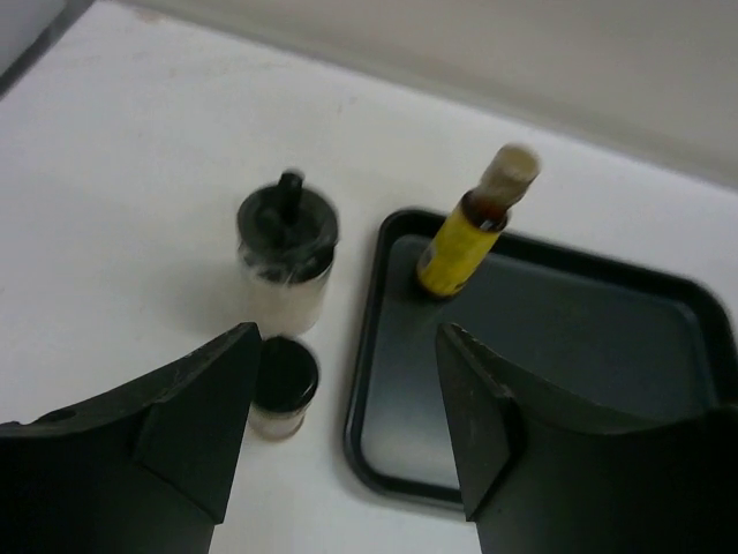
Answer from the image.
how wide would u say the slim yellow-labelled bottle is
(in centimetres)
3.5cm.

Guess how far the black tray is from the lens. (in centimetres)
41.1cm.

